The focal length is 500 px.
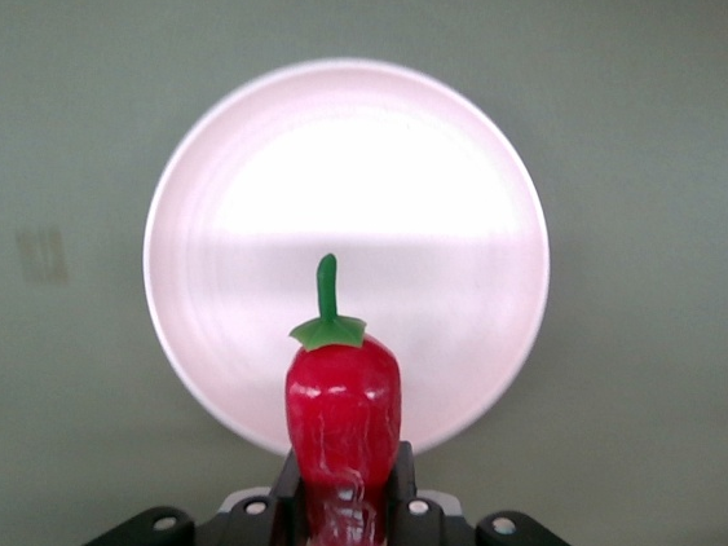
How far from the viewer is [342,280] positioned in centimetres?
26.7

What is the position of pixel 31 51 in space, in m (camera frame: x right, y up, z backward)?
(-0.163, 0.109, -0.251)

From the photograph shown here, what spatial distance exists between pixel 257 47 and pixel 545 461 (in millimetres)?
279

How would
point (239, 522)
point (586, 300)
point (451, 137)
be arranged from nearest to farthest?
point (239, 522)
point (451, 137)
point (586, 300)

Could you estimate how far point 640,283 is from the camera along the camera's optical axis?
27.8cm

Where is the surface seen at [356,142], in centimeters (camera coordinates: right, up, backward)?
(-0.4, 6.6, -25.7)

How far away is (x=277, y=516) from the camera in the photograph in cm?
11.5

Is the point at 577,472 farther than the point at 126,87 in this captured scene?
Yes

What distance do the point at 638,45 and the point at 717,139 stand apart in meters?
0.07

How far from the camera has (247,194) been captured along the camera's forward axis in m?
0.26

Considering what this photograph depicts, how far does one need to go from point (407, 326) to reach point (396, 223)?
57mm

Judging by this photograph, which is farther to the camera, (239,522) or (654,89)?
(654,89)

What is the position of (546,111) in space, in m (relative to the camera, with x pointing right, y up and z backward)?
(0.097, 0.086, -0.264)

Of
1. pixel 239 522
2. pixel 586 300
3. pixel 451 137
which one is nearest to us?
pixel 239 522

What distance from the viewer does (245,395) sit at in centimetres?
26.2

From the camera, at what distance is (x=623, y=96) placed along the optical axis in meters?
0.27

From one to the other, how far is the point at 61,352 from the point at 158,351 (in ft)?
0.17

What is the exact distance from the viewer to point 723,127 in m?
0.27

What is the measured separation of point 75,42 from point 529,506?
0.35 meters

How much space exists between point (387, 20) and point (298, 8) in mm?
45

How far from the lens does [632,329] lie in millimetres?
282

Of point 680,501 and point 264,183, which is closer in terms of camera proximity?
point 264,183

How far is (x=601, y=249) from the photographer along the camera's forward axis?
27.5 centimetres
